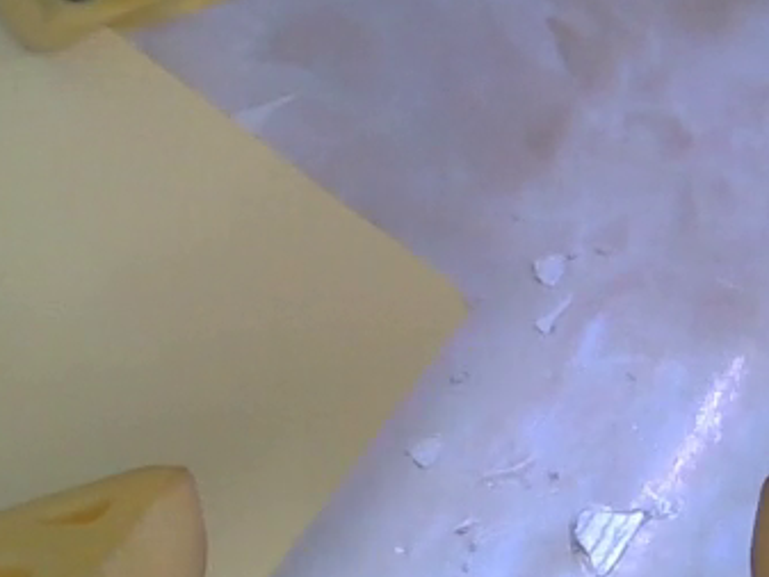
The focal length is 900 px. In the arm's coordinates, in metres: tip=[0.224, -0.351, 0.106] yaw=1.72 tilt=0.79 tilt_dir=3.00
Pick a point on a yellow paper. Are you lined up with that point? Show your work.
Yellow paper: pixel (42, 279)
Spot straight below the gripper: (348, 492)
Gap right in the picture ~ -0.062 m
Gap up in the picture ~ 0.040 m
Picture right, in the arm's axes = (cos(yaw), sin(yaw)) = (cos(1.72), sin(1.72)) = (-0.149, 0.989)
Picture up, in the arm's axes = (-sin(yaw), cos(yaw)) = (-0.989, -0.149)
Move = gap right * picture right + gap up * picture up = -0.062 * (-0.149, 0.989) + 0.040 * (-0.989, -0.149) = (-0.030, -0.067) m
Target = tip + move = (0.224, -0.351) + (-0.030, -0.067) = (0.194, -0.418) m
Length of the move = sqrt((-0.030)**2 + (-0.067)**2) = 0.073 m
Lined up (within 0.02 m)? 0.073 >= 0.02, so no
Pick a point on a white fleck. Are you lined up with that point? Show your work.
White fleck: pixel (605, 530)
Spot straight below the gripper: (348, 492)
Gap right in the picture ~ 0.055 m
Gap up in the picture ~ -0.007 m
Picture right, in the arm's axes = (cos(yaw), sin(yaw)) = (cos(1.72), sin(1.72)) = (-0.149, 0.989)
Picture up, in the arm's axes = (-sin(yaw), cos(yaw)) = (-0.989, -0.149)
Move = gap right * picture right + gap up * picture up = 0.055 * (-0.149, 0.989) + (-0.007) * (-0.989, -0.149) = (-0.001, 0.055) m
Target = tip + move = (0.224, -0.351) + (-0.001, 0.055) = (0.223, -0.296) m
Length of the move = sqrt((-0.001)**2 + 0.055**2) = 0.055 m
Lined up (within 0.02 m)? 0.055 >= 0.02, so no
